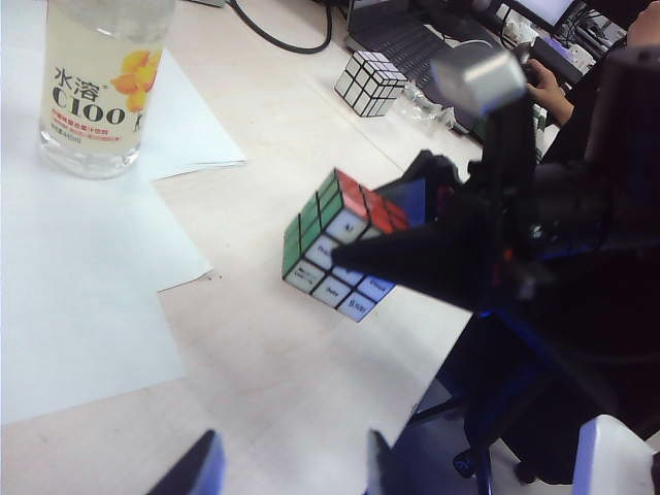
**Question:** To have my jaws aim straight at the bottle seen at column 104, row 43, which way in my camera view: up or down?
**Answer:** up

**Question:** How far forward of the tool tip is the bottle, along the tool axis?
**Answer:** 21.6 centimetres

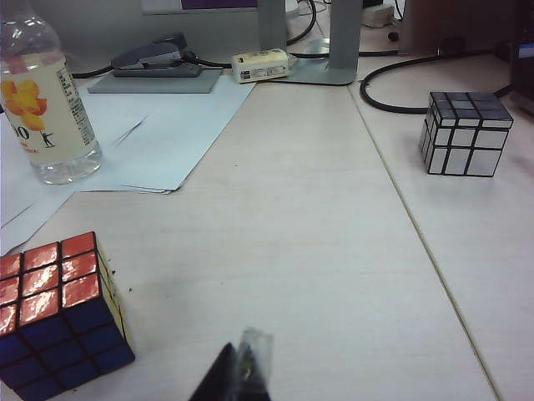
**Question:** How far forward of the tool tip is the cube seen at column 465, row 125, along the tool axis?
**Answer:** 24.6 centimetres

